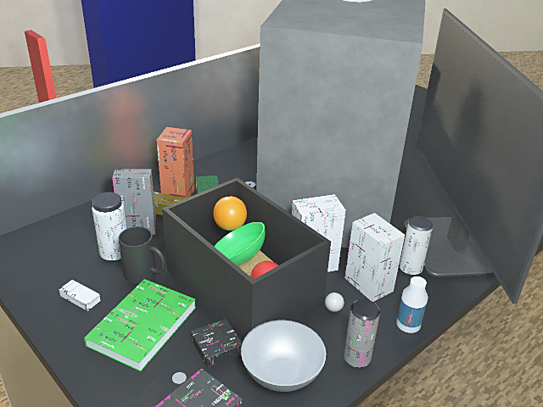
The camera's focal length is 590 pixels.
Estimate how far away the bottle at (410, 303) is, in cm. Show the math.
Real size ≈ 4.9 cm
Edge pixels: (400, 301), (425, 307)
Size in the image = √((425 − 400)² + (307 − 301)²) = 26 px
Depth = focal length × real size / size in the image = 590 × 4.9 / 26 = 111.2 cm
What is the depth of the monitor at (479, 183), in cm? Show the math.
Real size ≈ 52.7 cm
Edge pixels: (479, 36), (479, 275)
Size in the image = 275 − 36 = 239 px
Depth = focal length × real size / size in the image = 590 × 52.7 / 239 = 130.1 cm
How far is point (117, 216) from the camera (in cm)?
128.1
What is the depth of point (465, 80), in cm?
129.9
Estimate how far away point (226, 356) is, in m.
1.113
